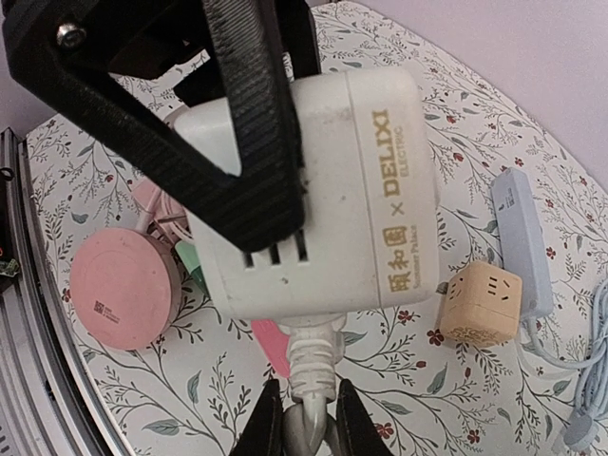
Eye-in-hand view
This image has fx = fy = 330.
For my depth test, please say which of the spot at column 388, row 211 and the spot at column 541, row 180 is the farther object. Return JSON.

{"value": "spot at column 541, row 180"}

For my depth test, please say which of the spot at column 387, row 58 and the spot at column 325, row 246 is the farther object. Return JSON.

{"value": "spot at column 387, row 58"}

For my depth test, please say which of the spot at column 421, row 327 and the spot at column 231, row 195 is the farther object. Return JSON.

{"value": "spot at column 421, row 327"}

